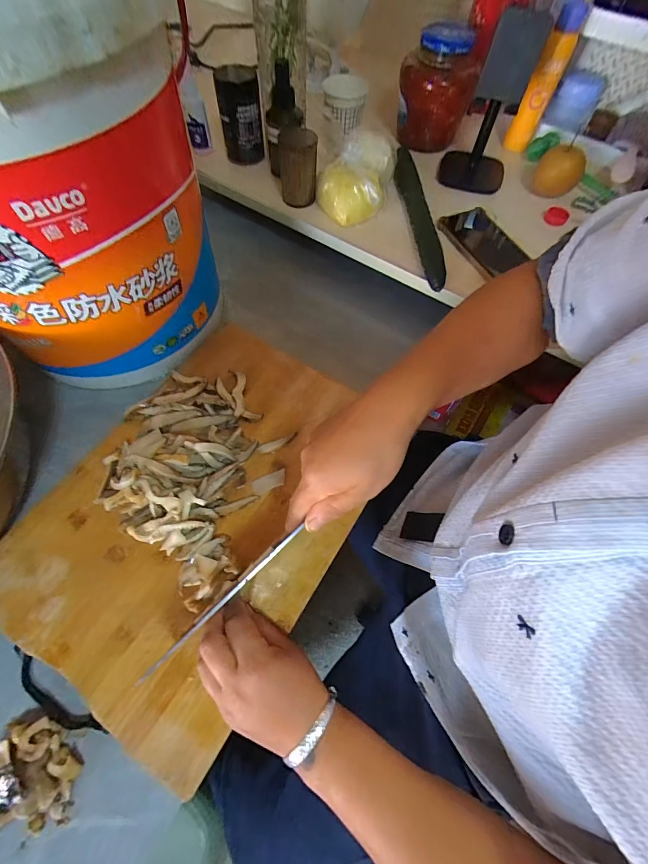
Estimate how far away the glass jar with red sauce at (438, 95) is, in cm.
57.7
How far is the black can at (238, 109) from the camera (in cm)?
55.5
